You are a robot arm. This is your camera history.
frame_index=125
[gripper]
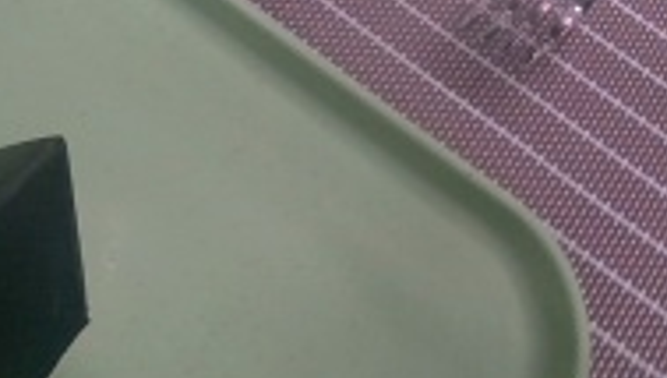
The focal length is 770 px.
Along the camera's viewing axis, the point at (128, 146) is 17.0 centimetres out.
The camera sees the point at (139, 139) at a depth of 17.1 centimetres.
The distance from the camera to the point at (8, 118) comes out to 17.1 centimetres.
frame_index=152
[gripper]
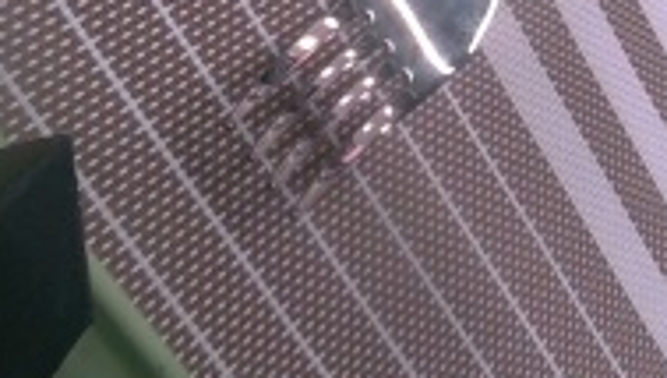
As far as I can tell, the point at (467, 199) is 14.7 centimetres from the camera.
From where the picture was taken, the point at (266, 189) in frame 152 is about 12.9 centimetres away.
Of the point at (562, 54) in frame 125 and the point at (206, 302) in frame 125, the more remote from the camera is the point at (562, 54) in frame 125.
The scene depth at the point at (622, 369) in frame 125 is 16.6 centimetres.
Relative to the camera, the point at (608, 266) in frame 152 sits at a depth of 16.3 centimetres.
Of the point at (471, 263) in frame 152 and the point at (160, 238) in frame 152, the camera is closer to the point at (160, 238) in frame 152.
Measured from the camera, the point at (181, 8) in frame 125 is 17.7 centimetres away.
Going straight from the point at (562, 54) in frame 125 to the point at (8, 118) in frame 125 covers 13.0 centimetres.
